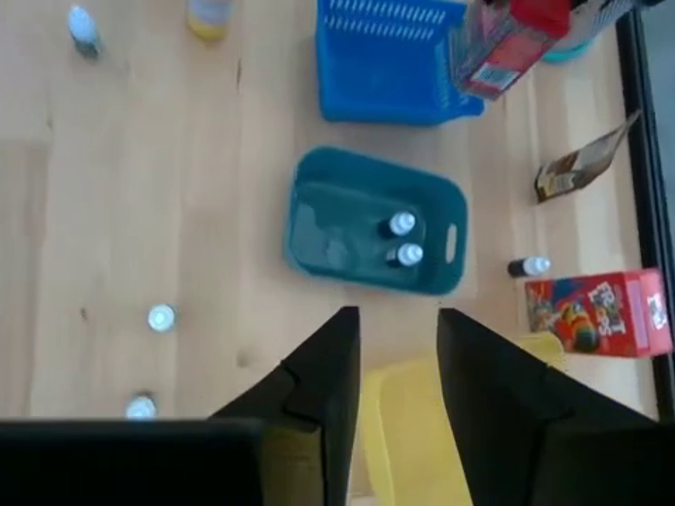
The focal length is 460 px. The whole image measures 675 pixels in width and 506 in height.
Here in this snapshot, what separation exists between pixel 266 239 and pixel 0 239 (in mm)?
189

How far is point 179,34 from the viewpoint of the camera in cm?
39.5

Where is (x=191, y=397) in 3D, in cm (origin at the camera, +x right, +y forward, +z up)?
(-11.3, 36.1, -11.2)

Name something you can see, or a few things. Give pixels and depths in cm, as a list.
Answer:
- grey-blue tray (376,226): 42.7 cm

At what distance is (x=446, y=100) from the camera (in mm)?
456

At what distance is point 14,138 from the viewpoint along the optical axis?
0.35 metres

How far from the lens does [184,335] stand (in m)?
0.36

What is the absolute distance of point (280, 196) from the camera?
1.328ft

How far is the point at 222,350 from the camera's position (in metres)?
0.37

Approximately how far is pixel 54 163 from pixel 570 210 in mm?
506

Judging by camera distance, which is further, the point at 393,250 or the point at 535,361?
the point at 393,250

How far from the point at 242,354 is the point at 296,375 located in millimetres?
321

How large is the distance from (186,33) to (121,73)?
66mm

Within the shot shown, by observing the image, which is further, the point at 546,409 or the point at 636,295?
the point at 636,295

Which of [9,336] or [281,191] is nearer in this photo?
[9,336]

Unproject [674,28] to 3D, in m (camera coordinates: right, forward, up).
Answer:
(1.532, 1.974, 1.020)

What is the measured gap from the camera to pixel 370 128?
17.40 inches

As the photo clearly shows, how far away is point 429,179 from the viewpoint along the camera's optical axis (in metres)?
0.39
